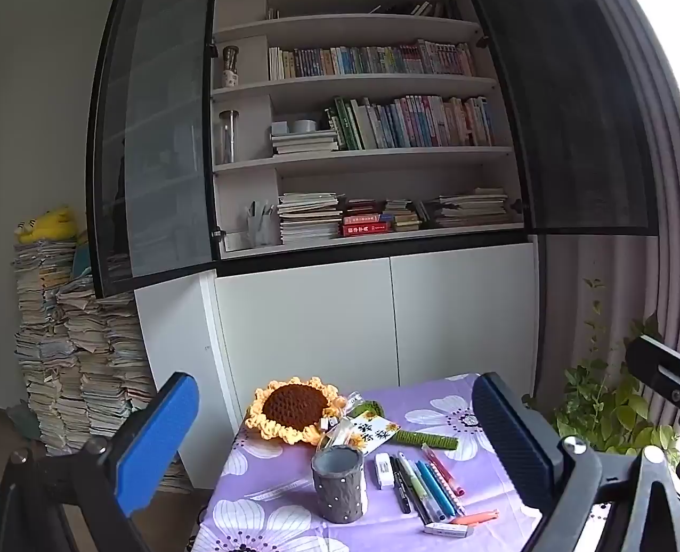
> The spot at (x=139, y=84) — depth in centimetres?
It's about 50.7 centimetres away.
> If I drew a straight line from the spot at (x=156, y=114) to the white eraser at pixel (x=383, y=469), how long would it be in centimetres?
Roughly 84.7 centimetres.
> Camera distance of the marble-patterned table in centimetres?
This photo doesn't show any marble-patterned table.
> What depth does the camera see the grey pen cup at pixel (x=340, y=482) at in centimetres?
34.6 centimetres.
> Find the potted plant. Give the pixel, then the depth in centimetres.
(x=604, y=408), 55.3 centimetres
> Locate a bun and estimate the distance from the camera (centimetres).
I can't spot any bun.
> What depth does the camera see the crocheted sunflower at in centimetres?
Estimated at 58.0 centimetres.
